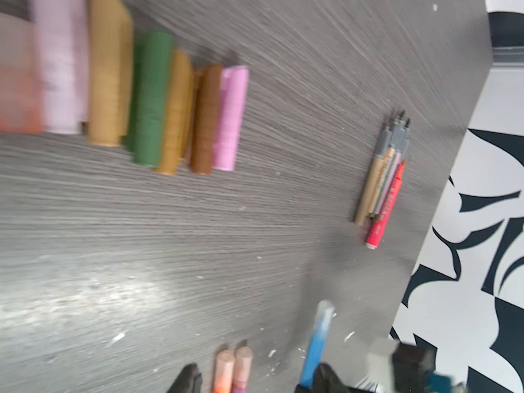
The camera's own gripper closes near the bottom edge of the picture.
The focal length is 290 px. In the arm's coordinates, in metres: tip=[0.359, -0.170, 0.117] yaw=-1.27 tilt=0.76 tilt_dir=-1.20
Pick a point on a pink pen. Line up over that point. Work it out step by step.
Pink pen: pixel (234, 74)
Going straight down, the gripper lands at: (122, 257)
Offset right in the picture: about 0.074 m
Offset up in the picture: about 0.090 m
Picture right, in the arm's axes = (cos(yaw), sin(yaw)) = (cos(-1.27), sin(-1.27)) = (0.296, -0.955)
Picture up, in the arm's axes = (-sin(yaw), cos(yaw)) = (0.955, 0.296)
Move = offset right * picture right + offset up * picture up = 0.074 * (0.296, -0.955) + 0.090 * (0.955, 0.296) = (0.108, -0.044) m
Goal = tip + move = (0.359, -0.170) + (0.108, -0.044) = (0.467, -0.214) m
Length of the move = sqrt(0.108^2 + (-0.044)^2) = 0.117 m
Lined up before moving (within 0.02 m)? 0.117 >= 0.02, so no
